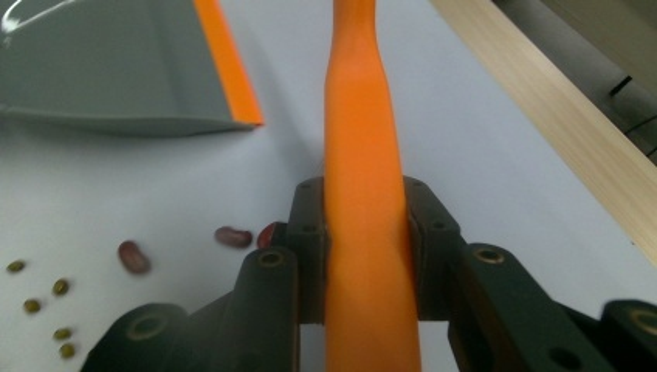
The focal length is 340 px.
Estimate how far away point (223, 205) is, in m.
0.157
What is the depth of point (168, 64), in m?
0.190
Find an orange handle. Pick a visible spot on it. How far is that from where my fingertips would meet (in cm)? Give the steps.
Where the fingertips would meet: pixel (354, 205), depth ≈ 11.2 cm
Orange handle: pixel (372, 344), depth ≈ 7.1 cm
Forward = object depth - fingertip depth = 7.1 - 11.2 = -4.1 cm
Right of the fingertips ≈ 0.1 cm
Down from the fingertips ≈ 2.7 cm
Total distance = √(forward² + right² + down²) = √((-4.1)² + 0.1² + 2.7²) = 4.9 cm
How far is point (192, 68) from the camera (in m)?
0.190
